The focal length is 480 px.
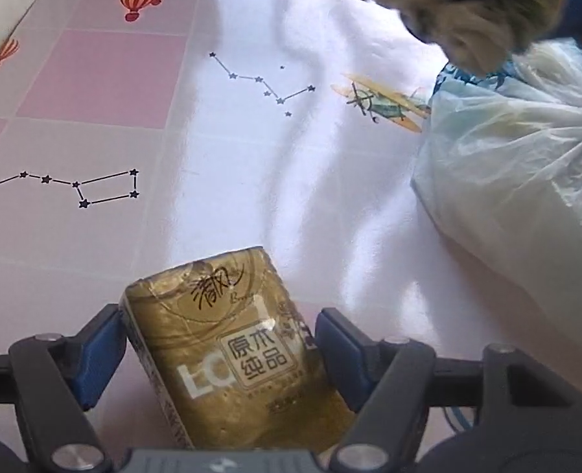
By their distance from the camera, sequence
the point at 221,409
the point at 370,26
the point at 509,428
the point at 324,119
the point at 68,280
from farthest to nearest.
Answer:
the point at 370,26, the point at 324,119, the point at 68,280, the point at 221,409, the point at 509,428

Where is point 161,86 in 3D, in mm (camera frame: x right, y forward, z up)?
(-83, 296, 97)

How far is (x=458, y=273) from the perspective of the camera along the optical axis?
0.257 meters

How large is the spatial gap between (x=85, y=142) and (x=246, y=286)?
17.5 centimetres

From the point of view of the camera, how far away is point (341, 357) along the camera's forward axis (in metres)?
0.124

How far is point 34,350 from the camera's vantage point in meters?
0.090

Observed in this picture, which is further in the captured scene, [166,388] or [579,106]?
[579,106]

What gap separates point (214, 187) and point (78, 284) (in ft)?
0.298

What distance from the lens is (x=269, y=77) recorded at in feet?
1.042

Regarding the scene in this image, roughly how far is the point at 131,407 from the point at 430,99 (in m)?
0.262

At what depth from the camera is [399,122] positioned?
1.031ft

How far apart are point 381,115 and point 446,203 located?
3.62 inches

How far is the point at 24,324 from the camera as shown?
19.1 cm

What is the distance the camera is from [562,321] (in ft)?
0.737

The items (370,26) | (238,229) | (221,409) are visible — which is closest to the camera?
(221,409)

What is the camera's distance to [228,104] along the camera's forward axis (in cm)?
29.7

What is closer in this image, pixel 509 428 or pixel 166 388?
pixel 509 428

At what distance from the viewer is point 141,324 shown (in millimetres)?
127

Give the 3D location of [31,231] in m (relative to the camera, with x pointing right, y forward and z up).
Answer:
(-0.129, 0.218, 0.001)

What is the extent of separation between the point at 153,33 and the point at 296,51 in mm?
107

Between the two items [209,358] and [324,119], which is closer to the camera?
[209,358]

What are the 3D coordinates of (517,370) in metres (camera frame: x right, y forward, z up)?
(0.046, 0.088, -0.027)

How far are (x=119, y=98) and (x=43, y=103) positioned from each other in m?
0.050
